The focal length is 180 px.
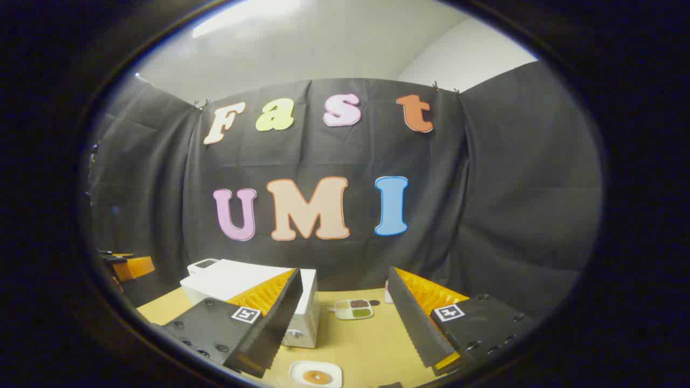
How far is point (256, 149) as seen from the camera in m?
0.78

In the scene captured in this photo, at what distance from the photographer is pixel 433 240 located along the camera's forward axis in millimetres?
831

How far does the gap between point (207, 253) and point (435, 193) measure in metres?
1.40

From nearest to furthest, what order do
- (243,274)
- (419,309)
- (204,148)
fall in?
(419,309)
(243,274)
(204,148)

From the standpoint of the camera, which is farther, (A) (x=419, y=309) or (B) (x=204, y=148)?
(B) (x=204, y=148)

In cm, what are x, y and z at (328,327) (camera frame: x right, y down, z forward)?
(-7.0, 57.7, 48.7)

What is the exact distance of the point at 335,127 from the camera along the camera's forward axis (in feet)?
2.63

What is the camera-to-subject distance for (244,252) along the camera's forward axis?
0.76m

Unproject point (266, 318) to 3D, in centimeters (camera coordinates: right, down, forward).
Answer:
(-4.4, 7.6, 6.4)

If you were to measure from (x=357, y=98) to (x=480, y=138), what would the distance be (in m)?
0.73

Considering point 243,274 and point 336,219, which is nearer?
point 243,274

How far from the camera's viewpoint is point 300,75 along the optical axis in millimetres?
1749

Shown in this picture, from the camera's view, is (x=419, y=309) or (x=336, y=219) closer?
(x=419, y=309)

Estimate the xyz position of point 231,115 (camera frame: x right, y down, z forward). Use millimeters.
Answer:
(-712, -587, 773)

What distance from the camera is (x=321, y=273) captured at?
2.548ft

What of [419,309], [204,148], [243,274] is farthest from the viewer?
[204,148]

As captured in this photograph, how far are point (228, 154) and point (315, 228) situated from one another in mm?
675

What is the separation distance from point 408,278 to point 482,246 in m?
0.79

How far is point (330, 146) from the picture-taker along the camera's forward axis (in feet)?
2.58

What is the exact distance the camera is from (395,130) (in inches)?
32.05

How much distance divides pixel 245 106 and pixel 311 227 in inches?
36.10

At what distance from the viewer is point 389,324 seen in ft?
1.60

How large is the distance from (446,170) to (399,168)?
0.905 feet
